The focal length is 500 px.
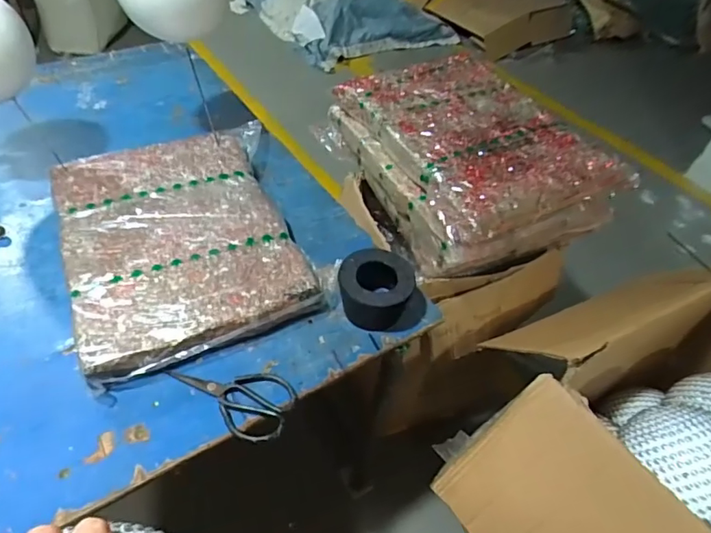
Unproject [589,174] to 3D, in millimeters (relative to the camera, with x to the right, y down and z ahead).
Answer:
(444, -175, 945)

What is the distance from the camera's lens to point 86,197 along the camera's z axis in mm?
901

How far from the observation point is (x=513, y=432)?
744mm

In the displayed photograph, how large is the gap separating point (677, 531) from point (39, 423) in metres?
0.838

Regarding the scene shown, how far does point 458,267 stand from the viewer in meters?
0.876

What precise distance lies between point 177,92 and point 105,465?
101.1 centimetres

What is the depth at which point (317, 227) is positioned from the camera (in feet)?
3.169

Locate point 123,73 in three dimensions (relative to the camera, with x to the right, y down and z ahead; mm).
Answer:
(-644, -535, 1379)

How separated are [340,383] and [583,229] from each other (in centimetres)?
72.7

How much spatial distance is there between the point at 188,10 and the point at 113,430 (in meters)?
0.738

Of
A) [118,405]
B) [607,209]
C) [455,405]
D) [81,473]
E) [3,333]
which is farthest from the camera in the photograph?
[455,405]

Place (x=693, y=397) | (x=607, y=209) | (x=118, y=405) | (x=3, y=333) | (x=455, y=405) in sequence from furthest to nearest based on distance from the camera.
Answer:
(x=455, y=405) → (x=607, y=209) → (x=693, y=397) → (x=3, y=333) → (x=118, y=405)

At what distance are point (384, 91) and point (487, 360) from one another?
2.932ft

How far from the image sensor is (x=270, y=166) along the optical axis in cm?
111.1

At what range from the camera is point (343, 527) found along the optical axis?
1.334 meters

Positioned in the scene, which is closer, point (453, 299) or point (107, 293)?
point (107, 293)

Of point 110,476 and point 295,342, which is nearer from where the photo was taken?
point 110,476

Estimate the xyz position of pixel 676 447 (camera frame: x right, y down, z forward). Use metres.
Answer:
(0.464, 0.261, 0.720)

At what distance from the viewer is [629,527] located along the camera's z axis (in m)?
0.668

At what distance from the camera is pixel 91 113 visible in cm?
119.0

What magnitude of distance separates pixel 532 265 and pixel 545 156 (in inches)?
8.55

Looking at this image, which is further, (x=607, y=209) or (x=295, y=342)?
(x=607, y=209)

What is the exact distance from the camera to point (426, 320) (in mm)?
818
